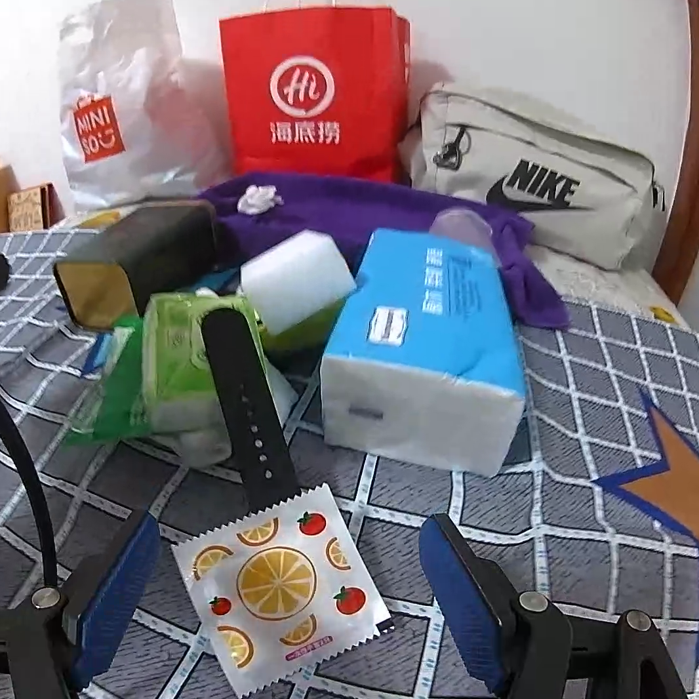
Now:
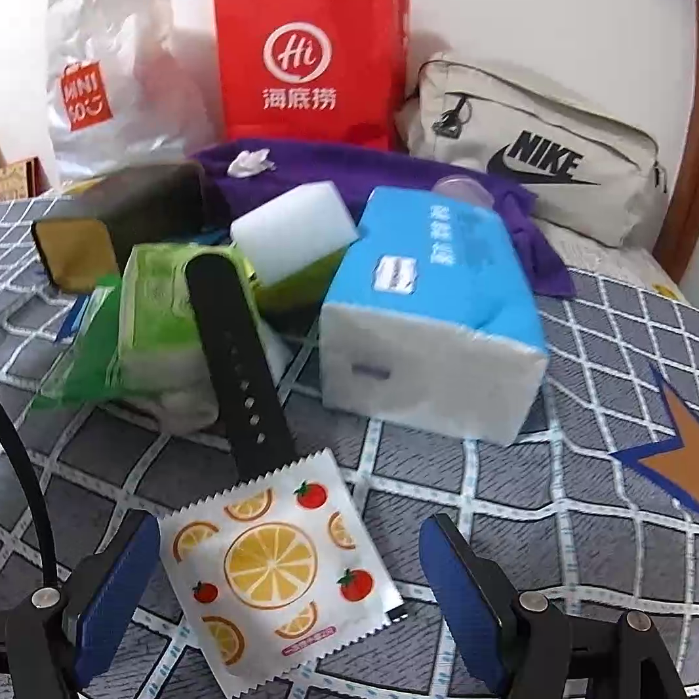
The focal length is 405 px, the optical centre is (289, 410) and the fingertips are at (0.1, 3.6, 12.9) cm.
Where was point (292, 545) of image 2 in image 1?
[295, 566]
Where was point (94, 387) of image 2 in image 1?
[121, 426]
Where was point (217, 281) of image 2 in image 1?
[230, 334]
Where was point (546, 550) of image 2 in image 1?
[523, 570]
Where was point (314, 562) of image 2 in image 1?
[314, 581]
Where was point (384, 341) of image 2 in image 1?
[377, 388]
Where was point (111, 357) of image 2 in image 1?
[135, 397]
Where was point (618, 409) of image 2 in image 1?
[604, 437]
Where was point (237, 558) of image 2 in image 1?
[247, 577]
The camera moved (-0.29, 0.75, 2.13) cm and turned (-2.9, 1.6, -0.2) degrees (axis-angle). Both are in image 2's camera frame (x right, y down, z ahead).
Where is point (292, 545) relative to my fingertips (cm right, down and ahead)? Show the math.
Same point in image 1: (295, 566)
Lens distortion: small
With the camera's turn undone = (295, 566) rotated by (2.9, -1.6, 0.2) degrees = (283, 543)
Disparity in x = 283 - 292 = -9 px, too small to triangulate
Depth by eye ≈ 12.3 cm
Right of the camera ≈ 0.1 cm
Down from the camera ≈ 4.3 cm
Offset = (right, down, depth) - fingertips = (0.1, 4.3, 12.3) - (0.1, 3.6, 12.9) = (0.0, 0.7, -0.6) cm
Is that point where the fingertips would close? yes
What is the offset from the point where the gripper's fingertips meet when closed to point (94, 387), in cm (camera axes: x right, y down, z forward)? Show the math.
Same point in image 1: (121, 426)
Lens distortion: too large to triangulate
Depth by eye ≈ 14.7 cm
Right of the camera ≈ -7.7 cm
Down from the camera ≈ -0.9 cm
Offset = (right, down, depth) - fingertips = (-7.7, -0.9, 14.7) - (0.1, 3.6, 12.9) = (-7.8, -4.5, 1.8) cm
Is that point where the fingertips would close? no
